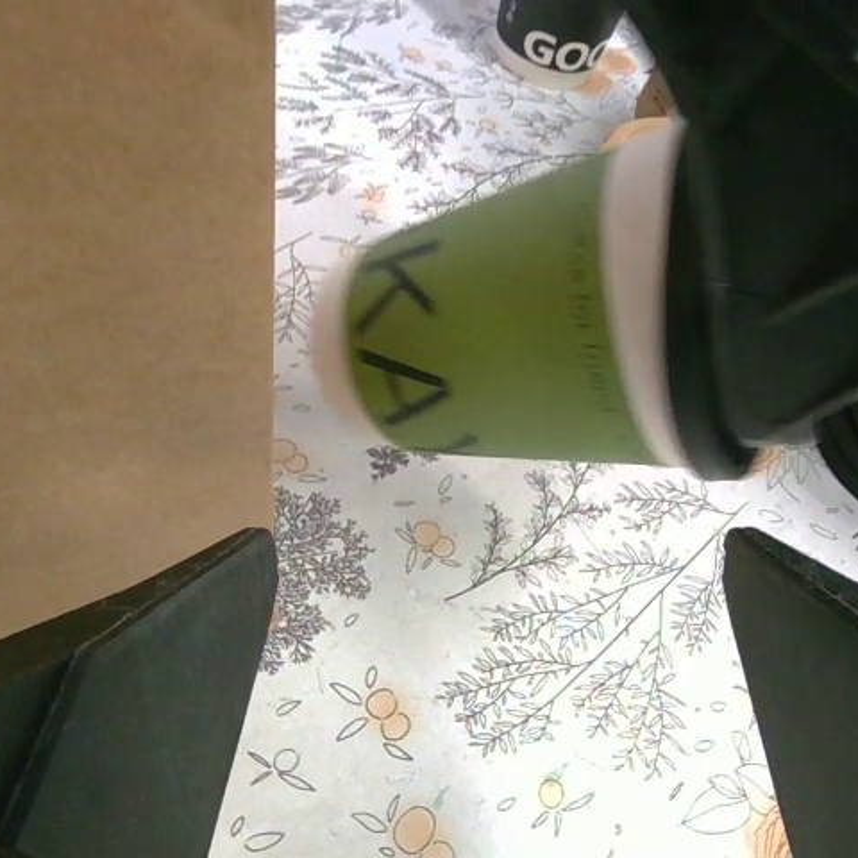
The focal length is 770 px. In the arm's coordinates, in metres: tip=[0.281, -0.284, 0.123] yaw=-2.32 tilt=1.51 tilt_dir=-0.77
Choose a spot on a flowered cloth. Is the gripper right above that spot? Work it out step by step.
Flowered cloth: pixel (494, 698)
Where the gripper would land: (402, 706)
Offset right in the image ≈ 0.029 m
Offset up in the image ≈ 0.005 m
Image right, in the arm's axes = (cos(yaw), sin(yaw)) = (cos(-2.32), sin(-2.32)) = (-0.681, -0.732)
Image up, in the arm's axes = (-sin(yaw), cos(yaw)) = (0.732, -0.681)
Move = offset right × image right + offset up × image up = 0.029 × (-0.681, -0.732) + 0.005 × (0.732, -0.681) = (-0.016, -0.025) m
New position = tip + move = (0.281, -0.284) + (-0.016, -0.025) = (0.265, -0.309) m
Distance to move = √((-0.016)² + (-0.025)²) = 0.030 m
Lined up (within 0.02 m)? 0.030 ≥ 0.02, so no
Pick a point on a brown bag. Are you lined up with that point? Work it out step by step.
Brown bag: pixel (2, 322)
Where the gripper would land: (402, 706)
Offset right in the image ≈ -0.079 m
Offset up in the image ≈ -0.002 m
Image right, in the arm's axes = (cos(yaw), sin(yaw)) = (cos(-2.32), sin(-2.32)) = (-0.681, -0.732)
Image up, in the arm's axes = (-sin(yaw), cos(yaw)) = (0.732, -0.681)
Move = offset right × image right + offset up × image up = -0.079 × (-0.681, -0.732) + (-0.002) × (0.732, -0.681) = (0.052, 0.059) m
New position = tip + move = (0.281, -0.284) + (0.052, 0.059) = (0.333, -0.225) m
Distance to move = √(0.052² + 0.059²) = 0.079 m
Lined up (within 0.02 m)? 0.079 ≥ 0.02, so no
